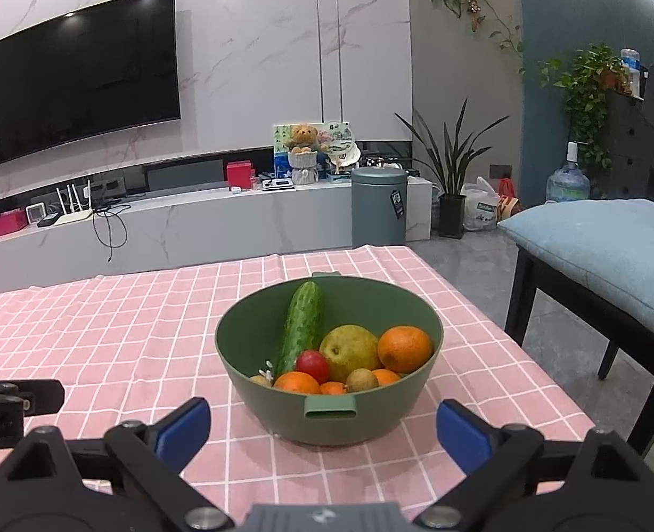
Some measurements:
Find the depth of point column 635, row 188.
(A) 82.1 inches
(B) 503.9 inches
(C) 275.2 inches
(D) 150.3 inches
A
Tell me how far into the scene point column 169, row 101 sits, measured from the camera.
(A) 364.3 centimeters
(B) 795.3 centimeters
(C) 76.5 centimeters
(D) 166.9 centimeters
D
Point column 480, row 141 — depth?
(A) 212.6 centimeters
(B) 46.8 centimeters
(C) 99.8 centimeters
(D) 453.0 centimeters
A
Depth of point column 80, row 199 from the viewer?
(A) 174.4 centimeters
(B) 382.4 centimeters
A
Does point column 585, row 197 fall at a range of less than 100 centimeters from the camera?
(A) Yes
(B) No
B
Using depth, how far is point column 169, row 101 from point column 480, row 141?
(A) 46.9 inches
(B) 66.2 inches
B
